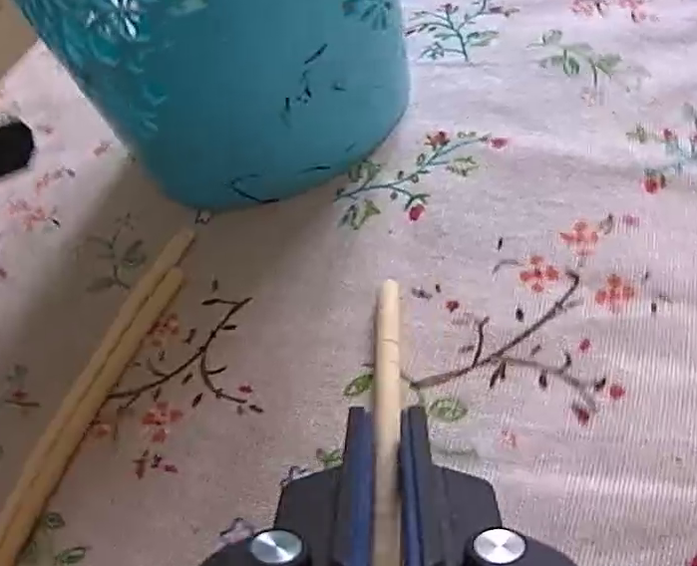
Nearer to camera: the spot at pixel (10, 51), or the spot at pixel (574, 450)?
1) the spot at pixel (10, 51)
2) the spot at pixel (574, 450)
2)

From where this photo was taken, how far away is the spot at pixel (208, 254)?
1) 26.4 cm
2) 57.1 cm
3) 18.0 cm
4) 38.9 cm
3)

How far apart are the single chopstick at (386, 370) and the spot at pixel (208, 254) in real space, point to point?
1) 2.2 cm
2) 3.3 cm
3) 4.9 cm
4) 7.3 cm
4)

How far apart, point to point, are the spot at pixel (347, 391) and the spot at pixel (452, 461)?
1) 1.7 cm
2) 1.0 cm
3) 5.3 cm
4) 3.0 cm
4)

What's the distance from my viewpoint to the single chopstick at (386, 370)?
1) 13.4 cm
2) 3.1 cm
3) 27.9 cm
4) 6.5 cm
1)

